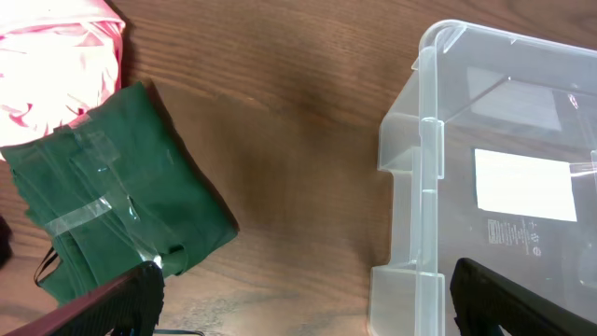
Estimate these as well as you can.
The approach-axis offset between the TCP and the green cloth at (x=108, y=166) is 154 mm.
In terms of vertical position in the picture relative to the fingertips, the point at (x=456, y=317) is further down.
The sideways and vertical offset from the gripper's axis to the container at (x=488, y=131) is 224 mm right and 45 mm down.
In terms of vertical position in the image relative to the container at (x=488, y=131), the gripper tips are further down.
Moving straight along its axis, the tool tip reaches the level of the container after 270 mm.
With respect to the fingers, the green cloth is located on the left.
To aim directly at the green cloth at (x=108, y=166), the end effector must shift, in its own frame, down.
